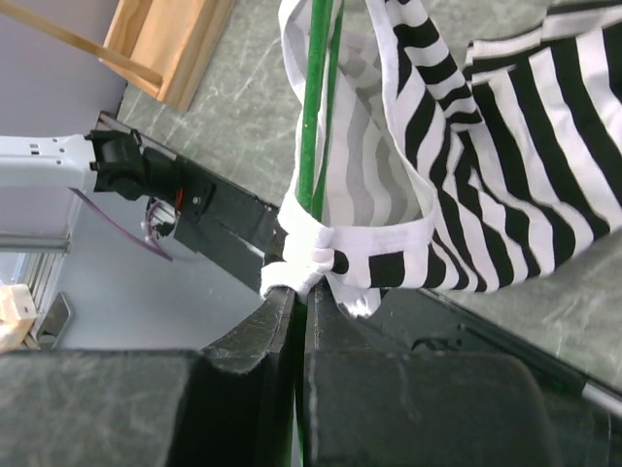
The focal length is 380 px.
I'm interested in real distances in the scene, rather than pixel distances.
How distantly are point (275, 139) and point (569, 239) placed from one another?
1.268 feet

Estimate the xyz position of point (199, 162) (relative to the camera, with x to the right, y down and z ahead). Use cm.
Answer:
(-19.8, -11.4, 63.6)

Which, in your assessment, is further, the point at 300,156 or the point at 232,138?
the point at 232,138

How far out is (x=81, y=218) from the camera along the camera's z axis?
80.4cm

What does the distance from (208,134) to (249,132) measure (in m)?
0.089

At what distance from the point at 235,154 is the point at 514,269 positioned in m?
0.426

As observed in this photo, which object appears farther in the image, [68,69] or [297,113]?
[68,69]

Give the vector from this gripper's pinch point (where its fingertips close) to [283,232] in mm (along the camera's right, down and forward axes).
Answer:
(-7, -18, -15)

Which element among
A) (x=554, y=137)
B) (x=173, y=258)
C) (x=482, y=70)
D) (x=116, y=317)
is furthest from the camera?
(x=116, y=317)

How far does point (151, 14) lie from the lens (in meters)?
0.728

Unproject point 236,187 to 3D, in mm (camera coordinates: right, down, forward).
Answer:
(-125, -68, 588)

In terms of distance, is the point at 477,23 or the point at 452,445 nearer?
the point at 452,445

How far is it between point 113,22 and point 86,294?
532 mm

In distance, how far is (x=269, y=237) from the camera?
543 millimetres

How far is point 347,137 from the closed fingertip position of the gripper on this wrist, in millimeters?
64

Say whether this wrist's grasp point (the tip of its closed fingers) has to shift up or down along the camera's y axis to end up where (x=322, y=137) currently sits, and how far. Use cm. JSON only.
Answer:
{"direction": "up", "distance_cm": 5.4}

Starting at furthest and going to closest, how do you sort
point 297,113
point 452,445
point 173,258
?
point 173,258 → point 297,113 → point 452,445

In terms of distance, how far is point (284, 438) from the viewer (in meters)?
0.073

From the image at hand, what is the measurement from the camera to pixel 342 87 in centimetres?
16.1

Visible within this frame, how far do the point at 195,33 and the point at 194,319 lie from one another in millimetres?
455

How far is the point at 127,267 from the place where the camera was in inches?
27.93

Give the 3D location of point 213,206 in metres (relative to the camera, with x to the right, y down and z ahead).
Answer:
(-0.166, -0.039, 0.605)

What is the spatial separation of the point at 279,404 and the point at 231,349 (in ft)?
0.053

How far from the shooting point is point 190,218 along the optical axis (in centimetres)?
62.6

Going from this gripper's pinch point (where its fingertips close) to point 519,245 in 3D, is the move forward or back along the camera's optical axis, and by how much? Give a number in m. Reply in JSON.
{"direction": "forward", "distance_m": 0.192}

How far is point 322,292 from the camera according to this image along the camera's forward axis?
0.381 feet

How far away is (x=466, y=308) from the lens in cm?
40.7
